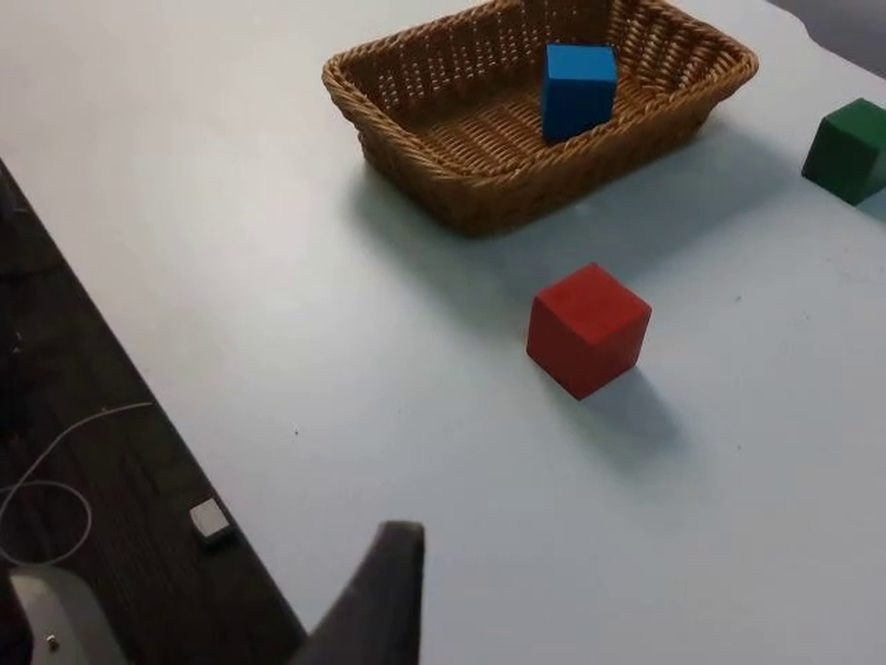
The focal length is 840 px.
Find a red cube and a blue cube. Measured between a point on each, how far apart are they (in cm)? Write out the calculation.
Red cube: at (589, 329), depth: about 46.6 cm
Blue cube: at (580, 86), depth: about 62.3 cm
Difference in the image plane: about 18.4 cm
Depth difference = 62.3 - 46.6 = 15.7 cm
Straight-line distance = sqrt(difference in the image plane^2 + depth difference^2) = sqrt(18.4^2 + 15.7^2) = 24.2 cm
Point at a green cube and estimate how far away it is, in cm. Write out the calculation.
Position in the image: (847, 151)
Edge pixels: (836, 195), (873, 104)
Span in the image = sqrt((873 - 836)^2 + (195 - 104)^2) = 98 px
Real span: about 7.2 cm
Distance = focal length * real span / span in the image = 840 * 7.2 / 98 = 61.7 cm
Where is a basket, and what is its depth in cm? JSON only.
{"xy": [457, 182], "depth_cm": 52.4}
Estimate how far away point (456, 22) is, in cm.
67.1
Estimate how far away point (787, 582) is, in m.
0.422
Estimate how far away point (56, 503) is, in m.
1.303
